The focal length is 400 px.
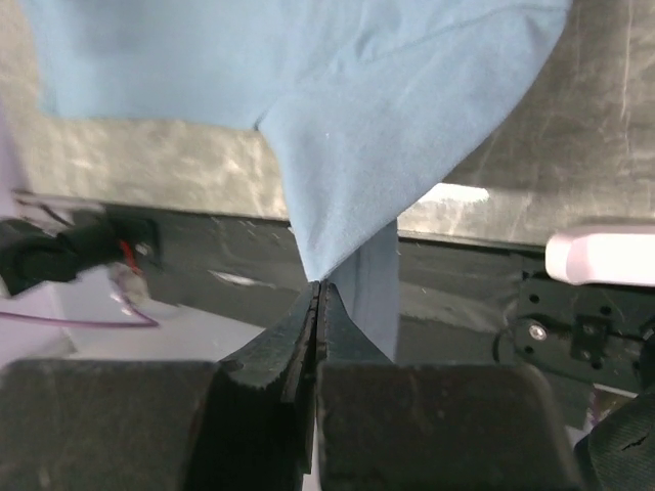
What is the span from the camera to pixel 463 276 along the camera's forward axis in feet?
0.966

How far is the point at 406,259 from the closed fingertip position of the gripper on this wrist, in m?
0.176

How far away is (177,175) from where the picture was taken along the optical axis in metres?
0.431

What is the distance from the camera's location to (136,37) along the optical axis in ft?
1.295

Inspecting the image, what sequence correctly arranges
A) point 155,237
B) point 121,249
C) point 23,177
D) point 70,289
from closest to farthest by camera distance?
point 155,237 < point 121,249 < point 23,177 < point 70,289

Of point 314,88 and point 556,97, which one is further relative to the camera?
point 314,88

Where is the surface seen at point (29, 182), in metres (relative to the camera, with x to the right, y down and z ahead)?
(-0.488, -0.097, 0.632)

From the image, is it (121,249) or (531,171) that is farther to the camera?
(121,249)

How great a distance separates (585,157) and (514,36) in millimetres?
80

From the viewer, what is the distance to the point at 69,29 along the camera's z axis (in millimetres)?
447

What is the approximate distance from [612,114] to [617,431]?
0.162m

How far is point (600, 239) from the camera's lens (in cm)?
22.3

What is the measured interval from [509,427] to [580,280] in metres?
0.242

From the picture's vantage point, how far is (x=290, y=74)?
316mm

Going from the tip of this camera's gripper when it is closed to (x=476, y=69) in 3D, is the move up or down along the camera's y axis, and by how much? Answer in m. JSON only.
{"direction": "up", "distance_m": 0.117}

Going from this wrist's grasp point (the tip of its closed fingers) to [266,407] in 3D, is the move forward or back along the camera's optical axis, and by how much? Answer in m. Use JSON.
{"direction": "back", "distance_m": 0.103}

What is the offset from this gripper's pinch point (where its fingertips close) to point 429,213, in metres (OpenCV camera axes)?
(0.073, -0.040, 0.144)

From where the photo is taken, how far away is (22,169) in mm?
629

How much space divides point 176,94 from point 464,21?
28.0 centimetres

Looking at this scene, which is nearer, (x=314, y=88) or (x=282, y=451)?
(x=282, y=451)

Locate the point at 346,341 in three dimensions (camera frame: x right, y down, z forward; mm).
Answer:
(2, 22, 90)

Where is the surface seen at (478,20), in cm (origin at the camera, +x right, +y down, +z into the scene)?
(8.2, -12.7, 22.8)

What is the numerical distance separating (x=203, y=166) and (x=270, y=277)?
0.131m

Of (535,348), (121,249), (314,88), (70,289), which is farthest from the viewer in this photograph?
(70,289)

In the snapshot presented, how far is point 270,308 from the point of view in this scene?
0.417 meters

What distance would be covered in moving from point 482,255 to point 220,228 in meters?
0.262

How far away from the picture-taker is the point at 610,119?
0.219 metres
